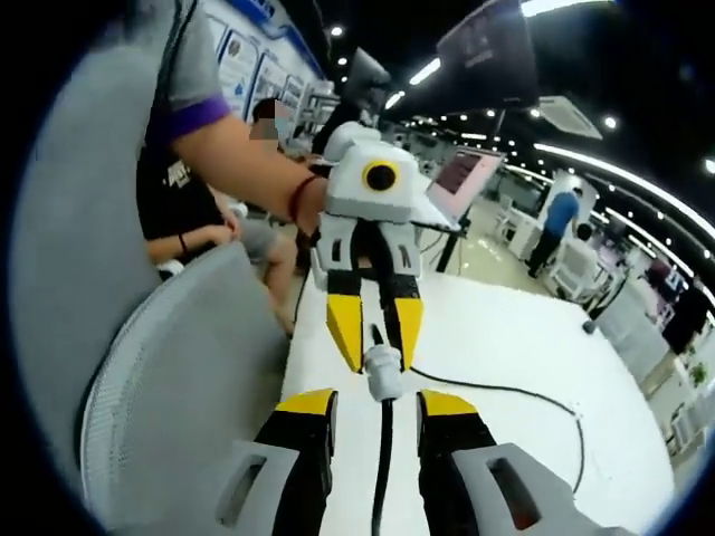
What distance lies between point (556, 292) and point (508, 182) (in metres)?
3.588

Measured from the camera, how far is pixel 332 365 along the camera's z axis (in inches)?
13.31

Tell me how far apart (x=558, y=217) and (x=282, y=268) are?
3198 millimetres

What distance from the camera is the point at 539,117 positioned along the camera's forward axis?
8.407ft

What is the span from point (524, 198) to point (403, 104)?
3511mm

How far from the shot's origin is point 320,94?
302.4 centimetres

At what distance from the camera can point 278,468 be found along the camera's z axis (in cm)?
4.5

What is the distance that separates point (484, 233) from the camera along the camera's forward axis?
13.025 ft

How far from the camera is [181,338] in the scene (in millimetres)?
182

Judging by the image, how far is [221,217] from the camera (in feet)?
2.672

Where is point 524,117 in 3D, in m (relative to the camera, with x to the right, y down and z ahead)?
(2.836, -2.915, 2.816)

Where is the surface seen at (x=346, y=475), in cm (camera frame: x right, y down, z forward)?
(-2.4, 22.7, 20.3)

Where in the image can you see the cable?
(384, 447)

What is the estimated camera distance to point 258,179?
0.822 ft

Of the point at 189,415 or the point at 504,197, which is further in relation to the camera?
the point at 504,197

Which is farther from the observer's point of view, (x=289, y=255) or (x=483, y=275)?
(x=483, y=275)

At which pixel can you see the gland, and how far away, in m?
(382, 375), 0.119 m

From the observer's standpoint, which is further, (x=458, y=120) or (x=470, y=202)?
(x=458, y=120)

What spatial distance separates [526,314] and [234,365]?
0.751 meters
